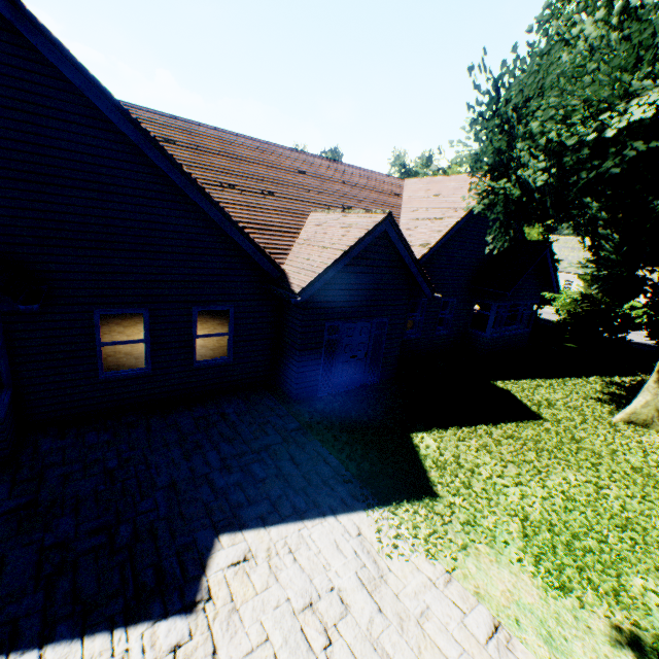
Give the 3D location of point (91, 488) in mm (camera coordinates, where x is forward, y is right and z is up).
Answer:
(5684, -4112, -2744)

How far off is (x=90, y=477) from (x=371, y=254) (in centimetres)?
813

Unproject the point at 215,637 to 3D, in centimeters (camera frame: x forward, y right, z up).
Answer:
(384, -132, -359)

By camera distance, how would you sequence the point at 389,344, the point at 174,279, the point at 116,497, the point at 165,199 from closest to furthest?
the point at 116,497, the point at 165,199, the point at 174,279, the point at 389,344

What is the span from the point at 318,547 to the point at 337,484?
4.63ft

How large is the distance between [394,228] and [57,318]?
8034mm

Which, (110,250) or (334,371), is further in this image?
(334,371)

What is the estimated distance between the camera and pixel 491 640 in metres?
4.11

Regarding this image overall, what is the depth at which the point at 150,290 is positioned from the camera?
24.7 ft

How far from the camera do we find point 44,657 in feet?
11.5

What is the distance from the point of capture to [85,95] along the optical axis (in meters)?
5.71

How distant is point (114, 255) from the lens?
6.94 meters

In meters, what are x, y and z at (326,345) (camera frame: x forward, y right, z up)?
(14.39, -0.11, -0.70)

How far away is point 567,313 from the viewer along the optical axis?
673 inches

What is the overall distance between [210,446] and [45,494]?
270cm

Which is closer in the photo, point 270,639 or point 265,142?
point 270,639

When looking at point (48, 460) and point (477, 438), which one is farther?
point (477, 438)

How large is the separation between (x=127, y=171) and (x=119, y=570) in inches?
273

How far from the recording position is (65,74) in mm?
5496

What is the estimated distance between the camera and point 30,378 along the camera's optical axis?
671cm

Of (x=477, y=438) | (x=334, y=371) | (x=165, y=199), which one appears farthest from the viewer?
(x=334, y=371)

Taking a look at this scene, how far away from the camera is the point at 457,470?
285 inches

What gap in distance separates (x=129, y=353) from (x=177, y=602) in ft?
29.7
